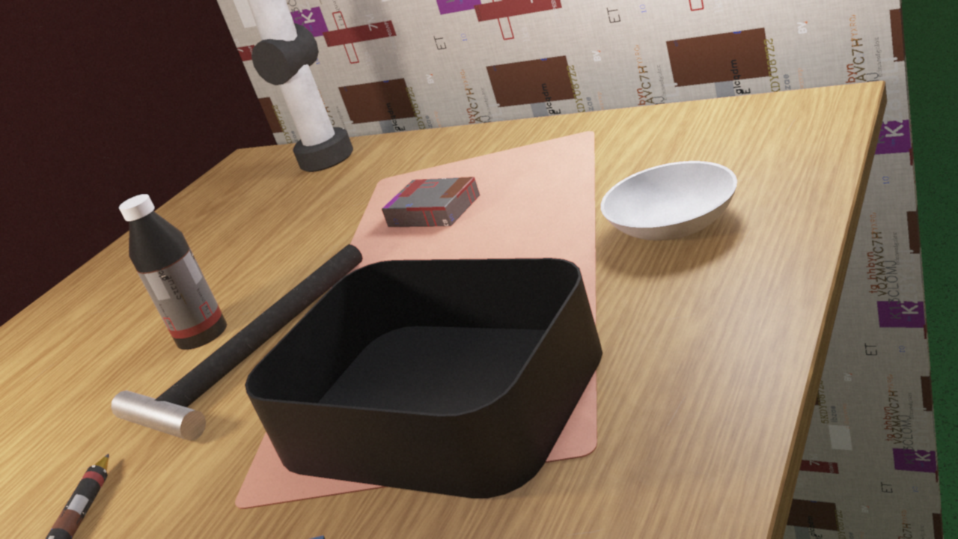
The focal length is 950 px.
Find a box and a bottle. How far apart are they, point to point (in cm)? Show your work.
Box: pixel (431, 202), depth ≈ 107.6 cm
Bottle: pixel (171, 276), depth ≈ 95.6 cm
Gap in the image plane ≈ 26.8 cm
Depth gap = 107.6 - 95.6 = 12.0 cm
Total distance = √(gap in the image plane² + depth gap²) = √(26.8² + 12.0²) = 29.4 cm
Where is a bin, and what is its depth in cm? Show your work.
Pixel: (432, 366)
Edges: (245, 381), (591, 376)
Apparent span = √((591 - 245)² + (381 - 376)²) = 346 px
Actual span ≈ 27.3 cm
Depth = focal length · actual span / apparent span = 950 · 27.3 / 346 = 75.0 cm
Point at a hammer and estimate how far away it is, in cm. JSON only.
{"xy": [229, 355], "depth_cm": 91.4}
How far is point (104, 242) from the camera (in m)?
3.16
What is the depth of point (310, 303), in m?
0.99
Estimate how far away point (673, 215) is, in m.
0.94
